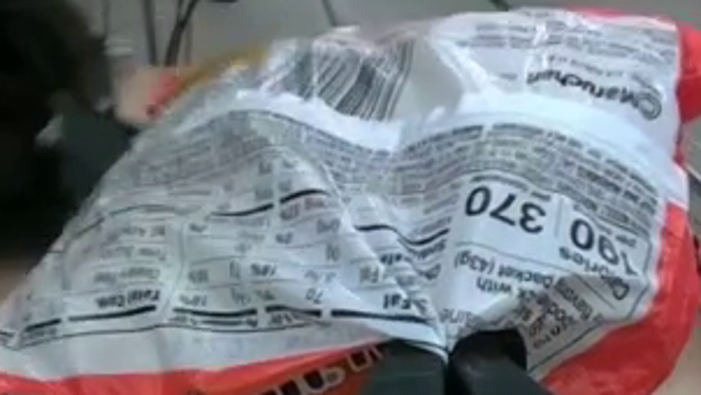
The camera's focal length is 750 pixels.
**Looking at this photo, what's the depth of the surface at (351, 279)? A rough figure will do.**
11cm

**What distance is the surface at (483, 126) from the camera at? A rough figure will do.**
11cm

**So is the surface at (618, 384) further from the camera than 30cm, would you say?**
no

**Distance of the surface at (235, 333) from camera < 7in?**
yes

